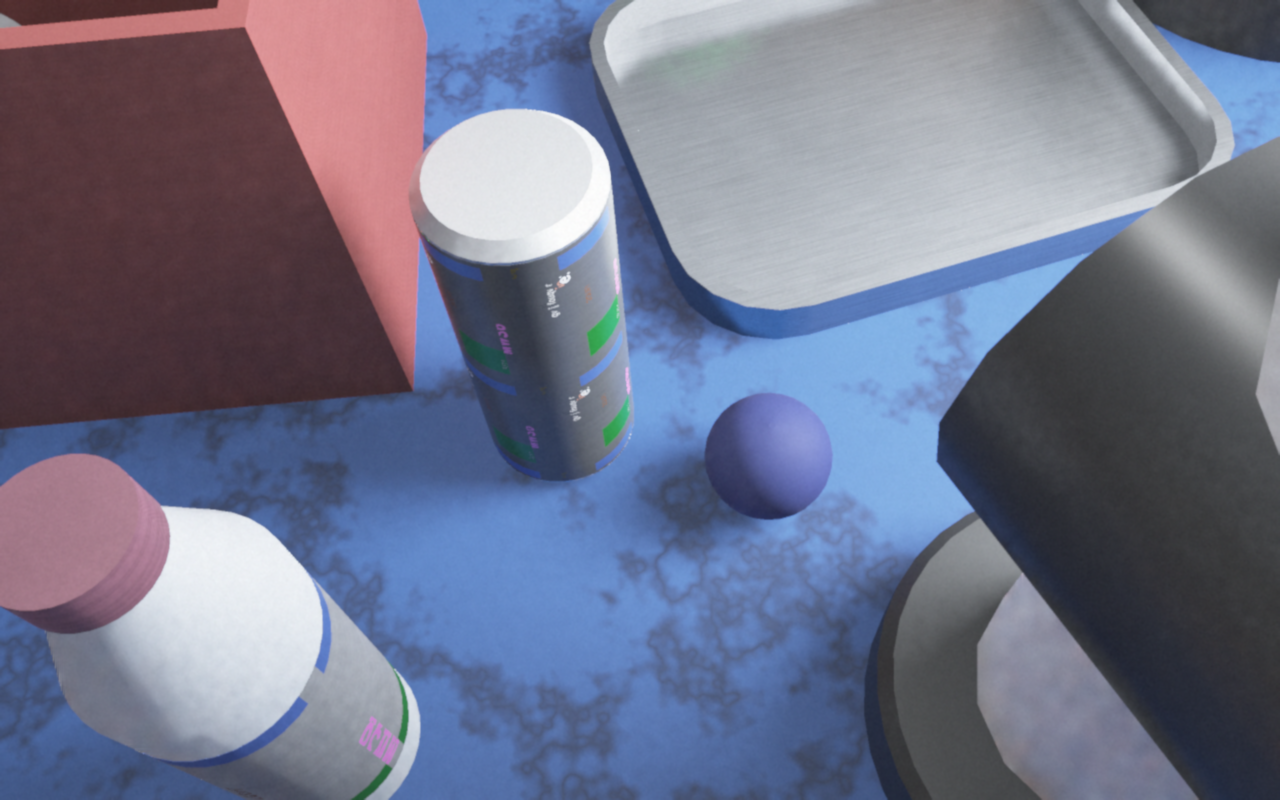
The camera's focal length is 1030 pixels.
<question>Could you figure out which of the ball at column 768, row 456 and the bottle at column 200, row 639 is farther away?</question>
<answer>The ball.</answer>
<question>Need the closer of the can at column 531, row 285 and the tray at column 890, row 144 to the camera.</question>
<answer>The can.</answer>
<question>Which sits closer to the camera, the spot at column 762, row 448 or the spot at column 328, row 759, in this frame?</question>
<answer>The spot at column 328, row 759.</answer>
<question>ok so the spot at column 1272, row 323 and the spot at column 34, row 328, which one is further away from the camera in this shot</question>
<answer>The spot at column 34, row 328.</answer>
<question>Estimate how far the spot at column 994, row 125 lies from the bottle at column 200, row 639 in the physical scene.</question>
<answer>37.7 centimetres.</answer>
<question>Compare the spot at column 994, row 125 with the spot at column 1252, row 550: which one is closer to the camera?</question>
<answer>The spot at column 1252, row 550.</answer>
